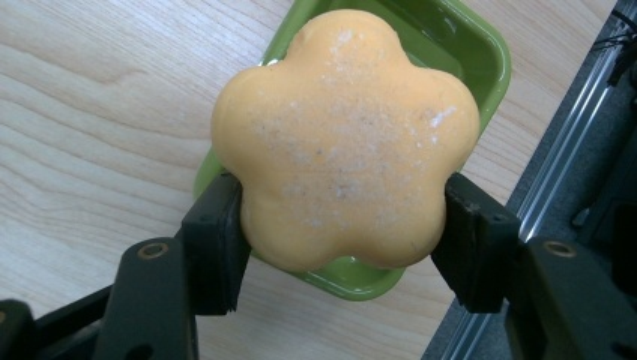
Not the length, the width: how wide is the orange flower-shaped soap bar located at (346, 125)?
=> 5.9 centimeters
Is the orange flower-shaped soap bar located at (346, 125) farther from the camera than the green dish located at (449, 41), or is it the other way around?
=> The green dish
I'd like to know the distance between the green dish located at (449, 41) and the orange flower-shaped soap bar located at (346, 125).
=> 10.9 centimeters
